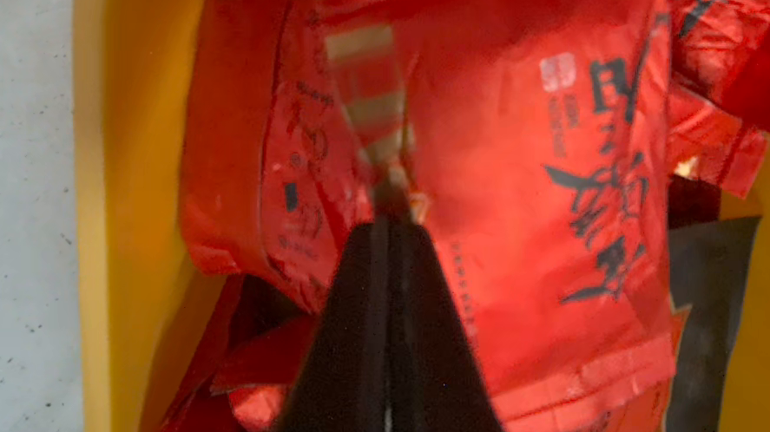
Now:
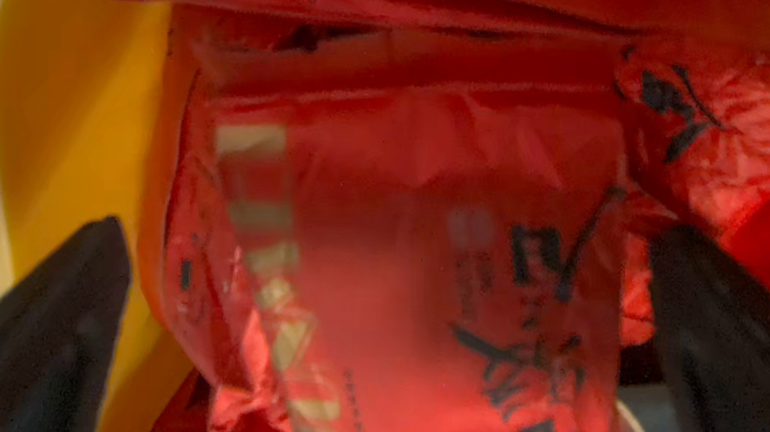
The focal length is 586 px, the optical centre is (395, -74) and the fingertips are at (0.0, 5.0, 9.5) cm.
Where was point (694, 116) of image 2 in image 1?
out of view
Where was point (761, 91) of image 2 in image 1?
out of view
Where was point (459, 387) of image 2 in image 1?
[552, 225]
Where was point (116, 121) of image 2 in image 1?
[180, 59]
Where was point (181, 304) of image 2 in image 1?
[291, 222]
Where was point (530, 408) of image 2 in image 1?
[607, 229]
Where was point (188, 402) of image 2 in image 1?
[229, 344]
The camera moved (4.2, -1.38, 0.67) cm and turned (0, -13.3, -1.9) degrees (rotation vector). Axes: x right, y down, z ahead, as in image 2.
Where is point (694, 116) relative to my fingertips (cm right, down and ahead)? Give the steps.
Match in image 1: out of view, so can't triangulate
Depth by eye ≈ 10.3 cm
Right of the camera ≈ 5.3 cm
Down from the camera ≈ 3.1 cm
From the fingertips = (right, down, depth) - fingertips = (5.3, 3.1, 10.3) - (0.0, 5.0, 9.5) = (5.3, -1.9, 0.8) cm
Is that point where the fingertips would close? no
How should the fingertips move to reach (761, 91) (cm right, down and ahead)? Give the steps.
Match in image 1: out of view, so can't triangulate
Depth by eye ≈ 10.0 cm
Right of the camera ≈ 6.3 cm
Down from the camera ≈ 2.6 cm
From the fingertips = (right, down, depth) - fingertips = (6.3, 2.6, 10.0) - (0.0, 5.0, 9.5) = (6.3, -2.4, 0.5) cm
Is that point where the fingertips would close? no
